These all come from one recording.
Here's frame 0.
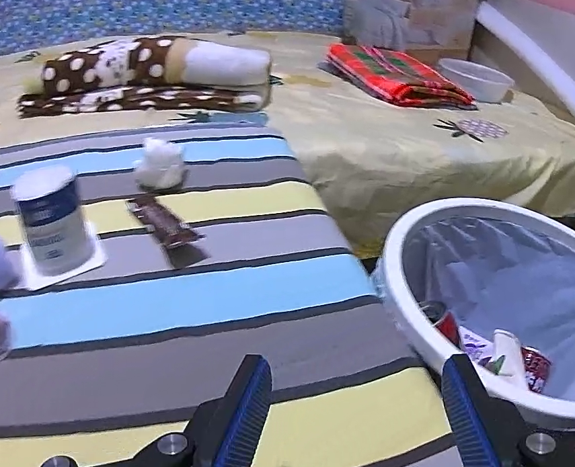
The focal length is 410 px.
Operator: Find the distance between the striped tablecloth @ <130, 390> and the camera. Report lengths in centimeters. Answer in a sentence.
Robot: The range from the camera to the striped tablecloth @ <130, 390> is 18.7 centimeters.
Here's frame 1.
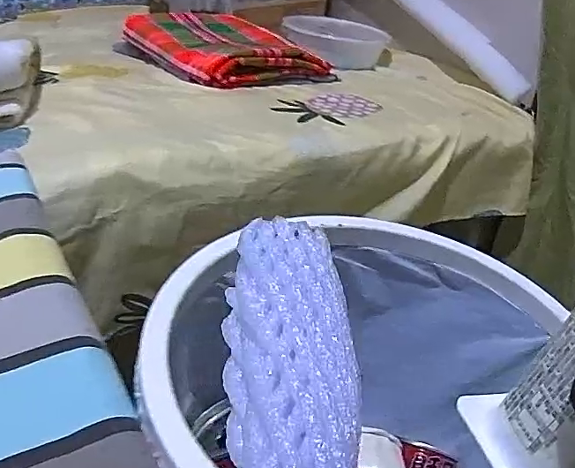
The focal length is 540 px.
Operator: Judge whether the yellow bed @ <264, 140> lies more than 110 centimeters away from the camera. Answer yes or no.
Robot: no
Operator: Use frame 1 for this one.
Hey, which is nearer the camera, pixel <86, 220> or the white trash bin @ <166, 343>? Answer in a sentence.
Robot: Out of pixel <86, 220> and the white trash bin @ <166, 343>, closest to the camera is the white trash bin @ <166, 343>.
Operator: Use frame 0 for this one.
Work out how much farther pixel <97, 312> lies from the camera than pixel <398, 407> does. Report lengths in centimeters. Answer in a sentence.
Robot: Along the optical axis, pixel <97, 312> lies beyond pixel <398, 407> by 3.8 centimeters.
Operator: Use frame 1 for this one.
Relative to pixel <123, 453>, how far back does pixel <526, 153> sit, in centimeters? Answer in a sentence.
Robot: Relative to pixel <123, 453>, pixel <526, 153> is further back by 70.5 centimeters.
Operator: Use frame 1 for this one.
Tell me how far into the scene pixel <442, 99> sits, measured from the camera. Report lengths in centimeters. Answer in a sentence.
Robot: In camera coordinates, pixel <442, 99> has a depth of 94.2 centimeters.
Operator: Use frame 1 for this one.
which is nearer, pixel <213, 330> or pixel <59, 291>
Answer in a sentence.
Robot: When pixel <213, 330> and pixel <59, 291> are compared by distance to the camera, the closer is pixel <59, 291>.
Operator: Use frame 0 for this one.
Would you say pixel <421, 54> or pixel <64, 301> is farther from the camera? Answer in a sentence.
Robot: In terms of distance to the camera, between pixel <421, 54> and pixel <64, 301> the larger belongs to pixel <421, 54>.
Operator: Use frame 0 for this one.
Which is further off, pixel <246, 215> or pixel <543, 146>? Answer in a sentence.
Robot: In terms of distance to the camera, between pixel <246, 215> and pixel <543, 146> the larger belongs to pixel <543, 146>.
